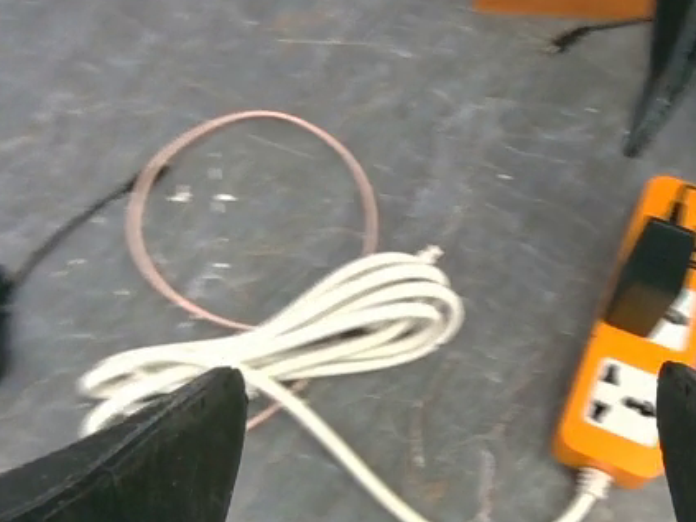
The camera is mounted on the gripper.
Give the 3D distance separating the strip at pixel column 621, row 391 and the point at column 371, row 489. Give it in centimeters. Format: JSON
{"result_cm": 12.5}
Who is nearer to the camera, the point at column 250, row 145 or the strip at pixel column 621, row 391? Format: JSON
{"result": "strip at pixel column 621, row 391"}
For this photo, is the point at column 371, row 489 or the point at column 244, row 43 closer to the camera? Format: JSON
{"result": "point at column 371, row 489"}
Which has the lower depth value, the point at column 512, row 300 or the point at column 329, row 30? Format: JSON
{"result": "point at column 512, row 300"}
Please tell me the depth of the point at column 300, row 270 as seen from the camera. Give it in centimeters. Format: JSON
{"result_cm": 39.2}
What's the distance to the point at column 219, row 38 from the camera position in centimeters? Format: JSON
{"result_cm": 47.0}
